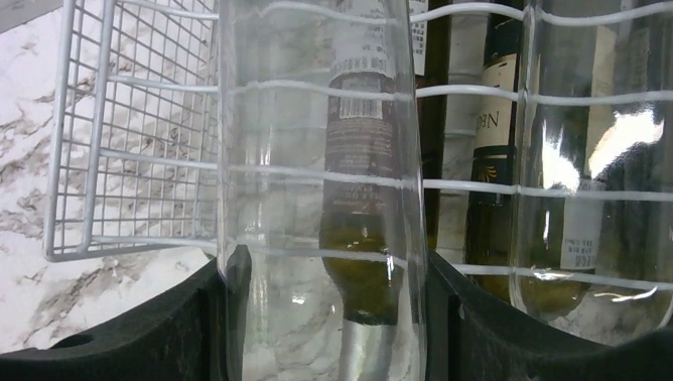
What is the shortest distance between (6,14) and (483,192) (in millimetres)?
440

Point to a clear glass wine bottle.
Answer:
(319,110)

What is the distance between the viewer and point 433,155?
24.6cm

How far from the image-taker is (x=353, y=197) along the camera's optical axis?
12.6 cm

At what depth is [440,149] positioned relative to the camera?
0.25 m

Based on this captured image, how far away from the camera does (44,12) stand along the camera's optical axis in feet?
1.29

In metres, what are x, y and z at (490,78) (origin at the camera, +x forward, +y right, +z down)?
(0.243, 0.086, -0.063)

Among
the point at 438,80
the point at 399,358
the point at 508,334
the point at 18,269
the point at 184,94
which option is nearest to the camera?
the point at 508,334

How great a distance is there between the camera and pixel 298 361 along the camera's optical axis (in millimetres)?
116

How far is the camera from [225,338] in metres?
0.11

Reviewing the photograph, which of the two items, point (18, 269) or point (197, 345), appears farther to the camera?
point (18, 269)

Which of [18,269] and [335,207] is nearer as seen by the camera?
[335,207]

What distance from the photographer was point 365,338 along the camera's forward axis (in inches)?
4.63

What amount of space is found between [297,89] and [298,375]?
82 mm

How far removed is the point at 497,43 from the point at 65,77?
21.8cm

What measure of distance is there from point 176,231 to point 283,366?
0.857 feet

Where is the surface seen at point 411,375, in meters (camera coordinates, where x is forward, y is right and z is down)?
(0.117, 0.020, 0.050)

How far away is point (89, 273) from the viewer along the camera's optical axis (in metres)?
0.36
